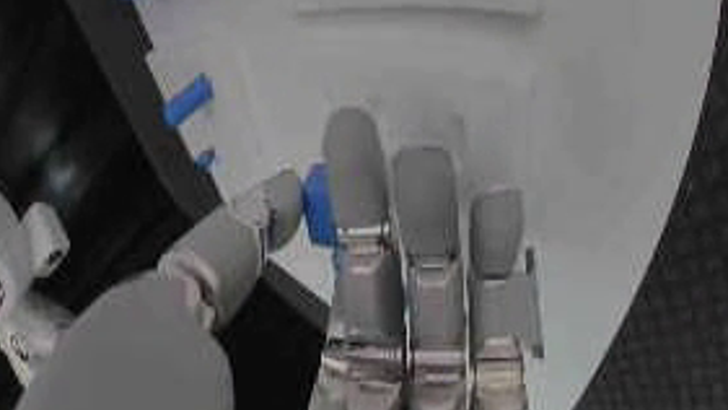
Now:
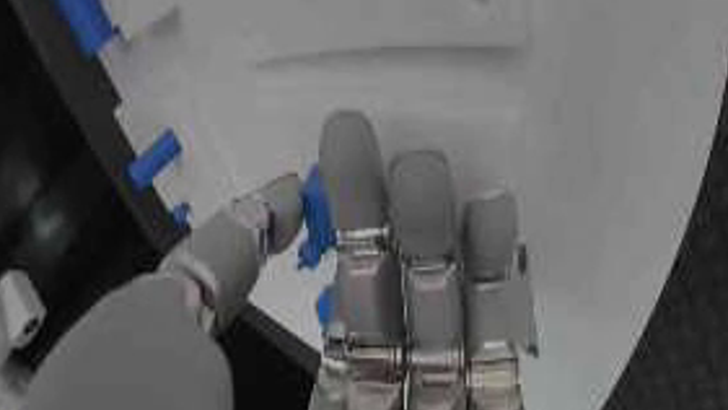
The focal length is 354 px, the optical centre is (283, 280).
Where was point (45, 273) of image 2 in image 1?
[66, 211]
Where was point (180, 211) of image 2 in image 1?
[204, 158]
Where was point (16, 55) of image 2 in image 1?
[45, 1]
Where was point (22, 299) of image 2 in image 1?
[47, 230]
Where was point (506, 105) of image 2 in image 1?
[520, 67]
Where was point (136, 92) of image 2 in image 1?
[170, 37]
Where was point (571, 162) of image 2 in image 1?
[575, 122]
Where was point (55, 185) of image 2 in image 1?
[74, 135]
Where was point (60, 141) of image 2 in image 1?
[84, 88]
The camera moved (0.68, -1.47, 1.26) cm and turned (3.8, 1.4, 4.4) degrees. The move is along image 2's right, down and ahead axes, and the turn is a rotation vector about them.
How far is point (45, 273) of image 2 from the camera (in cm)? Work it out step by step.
In image 1: (66, 211)
Lens distortion: too large to triangulate
Depth by eye ~ 63.6 cm
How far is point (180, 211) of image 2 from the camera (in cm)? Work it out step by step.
In image 1: (204, 158)
Lens distortion: too large to triangulate
Depth by eye ~ 29.2 cm
